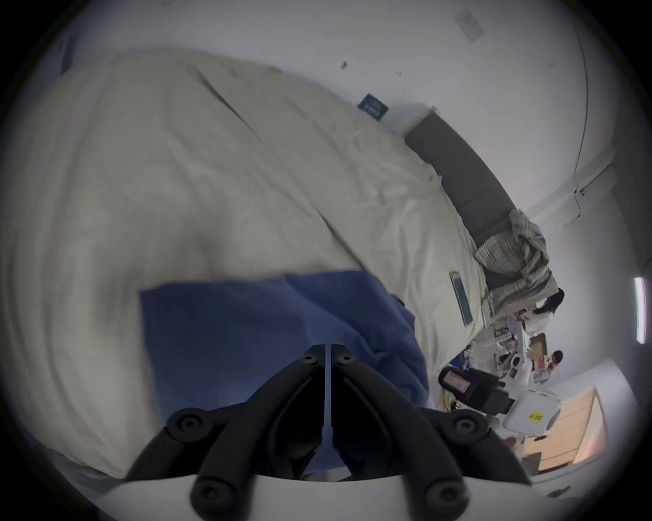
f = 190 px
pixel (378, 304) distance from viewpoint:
20.5 cm
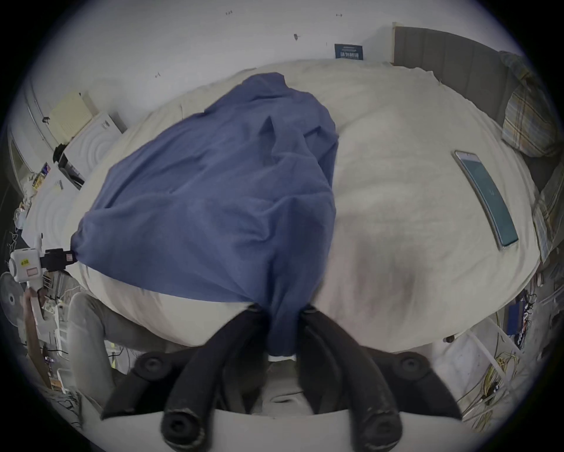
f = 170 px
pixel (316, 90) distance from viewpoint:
27.0 cm
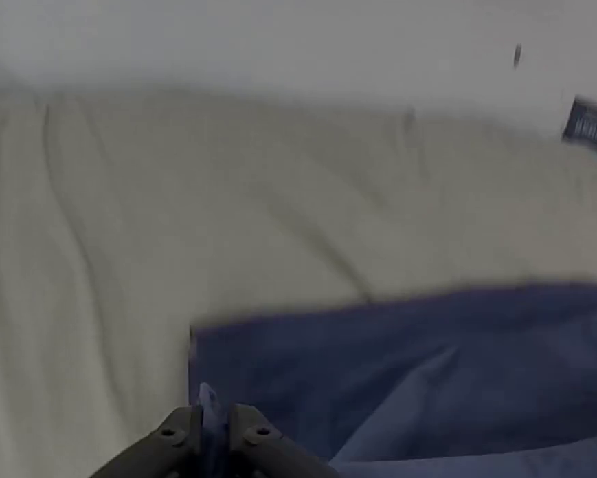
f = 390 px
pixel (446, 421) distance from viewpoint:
27.3 cm
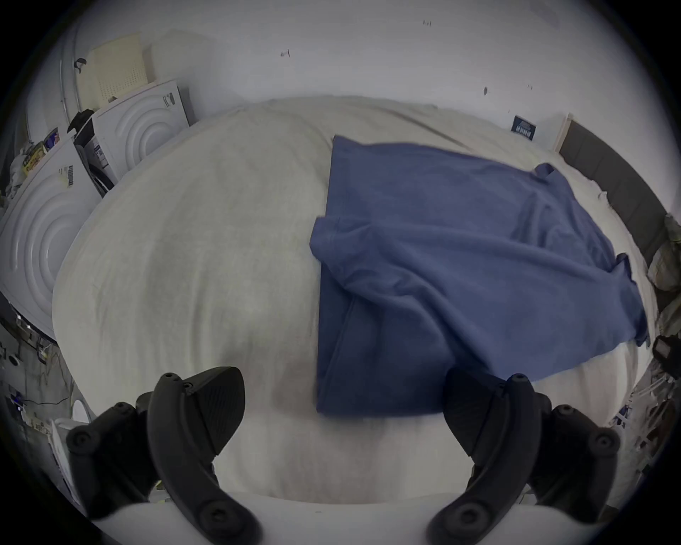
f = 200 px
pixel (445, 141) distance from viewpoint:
30.5 cm
